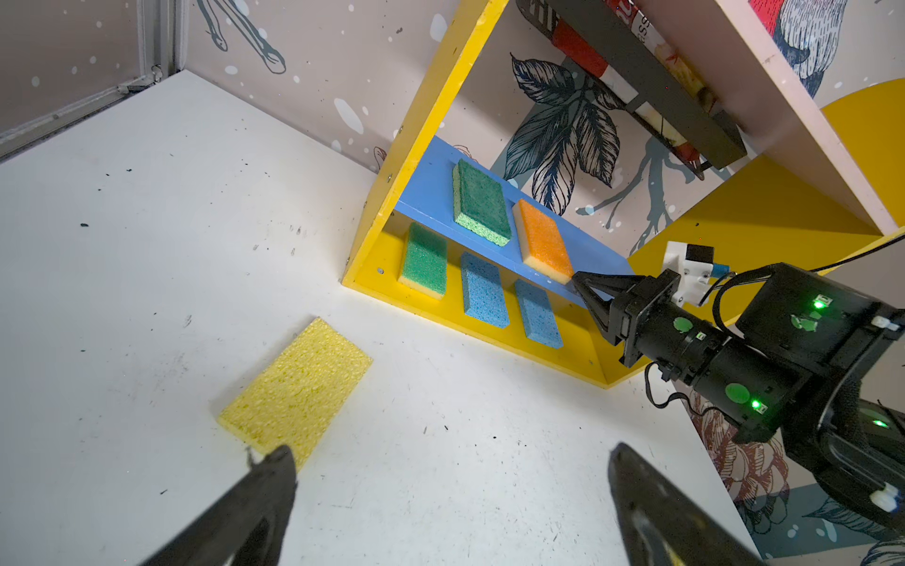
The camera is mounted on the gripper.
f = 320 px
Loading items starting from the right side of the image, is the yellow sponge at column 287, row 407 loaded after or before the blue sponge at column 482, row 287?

After.

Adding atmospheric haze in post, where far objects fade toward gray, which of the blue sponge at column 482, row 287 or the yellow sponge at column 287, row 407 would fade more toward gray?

The blue sponge.

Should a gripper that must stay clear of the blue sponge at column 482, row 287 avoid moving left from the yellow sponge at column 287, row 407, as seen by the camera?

No.

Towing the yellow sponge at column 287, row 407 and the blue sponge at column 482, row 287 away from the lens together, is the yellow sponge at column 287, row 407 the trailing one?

Yes.

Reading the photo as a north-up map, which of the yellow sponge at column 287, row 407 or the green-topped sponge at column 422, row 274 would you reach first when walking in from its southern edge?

The yellow sponge.

